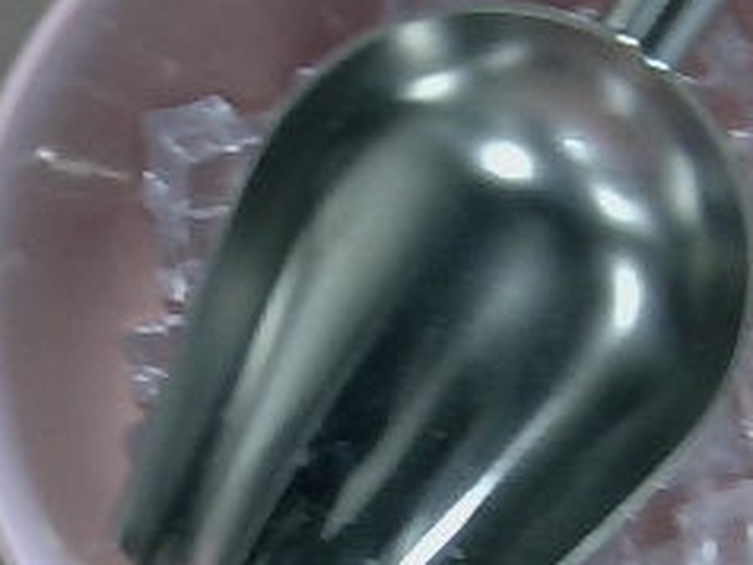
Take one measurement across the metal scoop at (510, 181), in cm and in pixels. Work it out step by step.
Physical size ≈ 8.9 cm
Edges: (302, 92), (749, 284)
Size in the image = √((749 - 302)² + (284 - 92)²) = 486 px
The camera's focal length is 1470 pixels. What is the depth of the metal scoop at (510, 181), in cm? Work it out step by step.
Distance = focal length · physical size / size in the image = 1470 · 8.9 / 486 = 26.9 cm
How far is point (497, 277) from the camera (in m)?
0.275
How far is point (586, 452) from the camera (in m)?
0.278
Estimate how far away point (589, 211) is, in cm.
26.6
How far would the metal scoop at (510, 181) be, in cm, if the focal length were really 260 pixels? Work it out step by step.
Distance = focal length · physical size / size in the image = 260 · 8.9 / 486 = 4.8 cm
